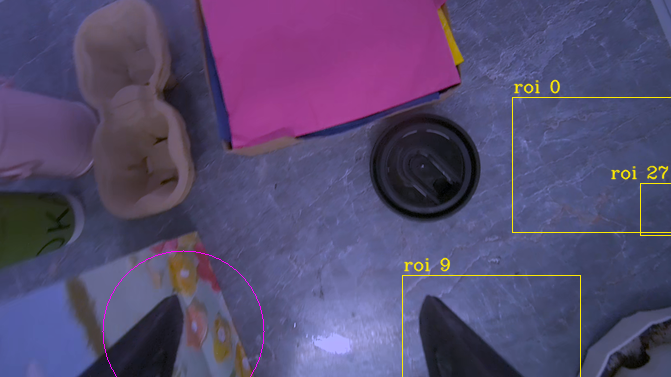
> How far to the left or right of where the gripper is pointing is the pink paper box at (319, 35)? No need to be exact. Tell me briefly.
Around 2 cm to the right.
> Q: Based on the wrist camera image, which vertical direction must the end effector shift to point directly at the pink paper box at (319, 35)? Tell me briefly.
Camera frame says up.
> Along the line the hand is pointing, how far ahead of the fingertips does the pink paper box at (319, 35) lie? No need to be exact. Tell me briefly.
The pink paper box at (319, 35) is 20 cm ahead.
